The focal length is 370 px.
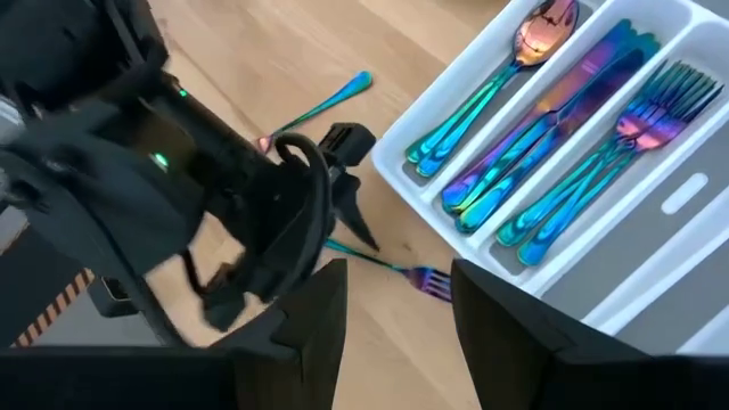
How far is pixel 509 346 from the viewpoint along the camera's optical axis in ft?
0.233

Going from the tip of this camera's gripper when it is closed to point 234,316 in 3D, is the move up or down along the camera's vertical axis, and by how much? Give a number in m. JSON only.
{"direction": "down", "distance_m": 0.058}

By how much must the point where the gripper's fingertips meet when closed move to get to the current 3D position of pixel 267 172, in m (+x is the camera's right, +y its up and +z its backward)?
(-0.074, 0.041, -0.128)

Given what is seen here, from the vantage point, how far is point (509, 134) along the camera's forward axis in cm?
34.2

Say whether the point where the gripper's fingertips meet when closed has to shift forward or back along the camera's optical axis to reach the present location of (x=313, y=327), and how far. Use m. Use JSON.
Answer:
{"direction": "back", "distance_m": 0.045}

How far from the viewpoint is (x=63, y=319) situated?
1687 millimetres

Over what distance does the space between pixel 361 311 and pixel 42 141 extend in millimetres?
286

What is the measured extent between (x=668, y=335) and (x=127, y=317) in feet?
1.798

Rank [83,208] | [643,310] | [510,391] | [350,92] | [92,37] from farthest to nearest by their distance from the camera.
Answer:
[350,92] → [643,310] → [92,37] → [83,208] → [510,391]

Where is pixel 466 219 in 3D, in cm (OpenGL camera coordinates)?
(9.3, -1.1, -34.0)

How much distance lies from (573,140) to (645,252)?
0.362 ft

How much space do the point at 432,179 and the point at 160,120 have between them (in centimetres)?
24.7

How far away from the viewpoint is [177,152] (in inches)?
6.93

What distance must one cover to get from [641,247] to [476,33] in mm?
254

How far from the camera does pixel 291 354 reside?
5.5 cm

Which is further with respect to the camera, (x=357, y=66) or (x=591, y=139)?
(x=357, y=66)

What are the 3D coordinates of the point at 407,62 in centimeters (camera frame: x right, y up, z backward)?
(4.5, 15.7, -39.7)

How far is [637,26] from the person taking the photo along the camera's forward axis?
1.056 ft

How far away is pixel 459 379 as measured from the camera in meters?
0.331

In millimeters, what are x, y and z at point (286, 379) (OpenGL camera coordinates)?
(-11, -23, -50)

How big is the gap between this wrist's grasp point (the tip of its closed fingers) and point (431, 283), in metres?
0.252

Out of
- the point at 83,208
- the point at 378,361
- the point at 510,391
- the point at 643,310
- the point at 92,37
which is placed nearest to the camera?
the point at 510,391

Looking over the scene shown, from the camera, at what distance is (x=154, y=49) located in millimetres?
193

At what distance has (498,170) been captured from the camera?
0.340 m

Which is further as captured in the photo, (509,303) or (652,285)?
(652,285)

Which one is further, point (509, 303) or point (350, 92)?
point (350, 92)

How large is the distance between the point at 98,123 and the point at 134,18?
0.075 meters
